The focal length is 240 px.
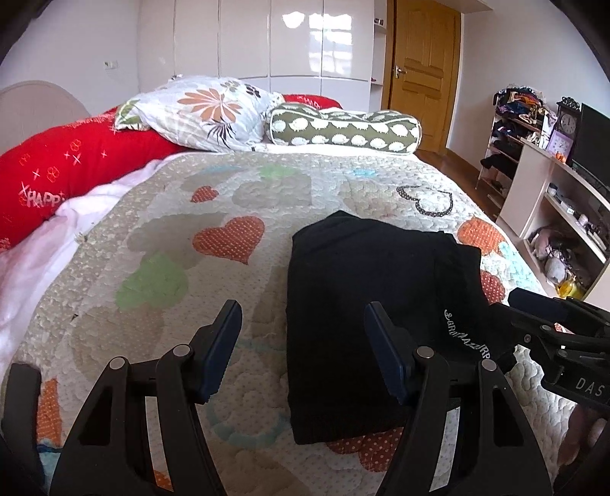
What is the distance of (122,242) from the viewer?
265mm

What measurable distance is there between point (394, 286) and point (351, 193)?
20.5 centimetres

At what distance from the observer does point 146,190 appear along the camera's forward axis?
365mm

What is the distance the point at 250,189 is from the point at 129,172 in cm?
41.5

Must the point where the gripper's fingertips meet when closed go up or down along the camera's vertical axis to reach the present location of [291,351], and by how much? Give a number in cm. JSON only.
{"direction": "down", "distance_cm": 3.6}

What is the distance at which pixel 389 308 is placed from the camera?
0.579ft

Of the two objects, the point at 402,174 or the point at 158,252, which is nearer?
the point at 158,252

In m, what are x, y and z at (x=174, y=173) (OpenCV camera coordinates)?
(-0.267, -0.160, 0.422)

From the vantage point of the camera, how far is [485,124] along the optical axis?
1.61m

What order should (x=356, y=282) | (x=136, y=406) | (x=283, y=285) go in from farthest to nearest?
(x=283, y=285) > (x=356, y=282) > (x=136, y=406)

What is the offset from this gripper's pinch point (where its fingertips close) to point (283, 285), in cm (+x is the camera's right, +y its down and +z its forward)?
(-1.7, -0.1, 9.0)

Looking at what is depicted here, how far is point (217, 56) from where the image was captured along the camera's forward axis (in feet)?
4.46

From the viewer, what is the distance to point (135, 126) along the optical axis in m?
0.43

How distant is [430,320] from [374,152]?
0.48 meters

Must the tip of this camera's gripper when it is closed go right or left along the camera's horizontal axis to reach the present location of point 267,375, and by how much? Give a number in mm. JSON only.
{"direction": "left", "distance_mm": 25}

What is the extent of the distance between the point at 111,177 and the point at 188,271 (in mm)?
479

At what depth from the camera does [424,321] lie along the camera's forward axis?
16.5 centimetres

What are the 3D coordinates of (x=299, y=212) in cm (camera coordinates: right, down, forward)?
(-0.3, -5.1, 31.7)

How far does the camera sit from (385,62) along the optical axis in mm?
1829

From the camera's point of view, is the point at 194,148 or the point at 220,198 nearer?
the point at 220,198

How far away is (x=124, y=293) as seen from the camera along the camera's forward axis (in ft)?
0.66

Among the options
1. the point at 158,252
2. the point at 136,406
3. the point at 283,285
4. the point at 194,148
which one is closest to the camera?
the point at 136,406

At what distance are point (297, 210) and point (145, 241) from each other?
21.6 centimetres

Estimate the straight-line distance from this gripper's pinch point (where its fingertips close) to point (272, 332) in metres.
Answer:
0.07

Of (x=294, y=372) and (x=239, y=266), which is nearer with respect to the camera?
(x=294, y=372)

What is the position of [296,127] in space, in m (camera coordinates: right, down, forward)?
(-0.014, -0.294, 0.511)

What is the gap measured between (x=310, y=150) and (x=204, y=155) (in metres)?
0.26
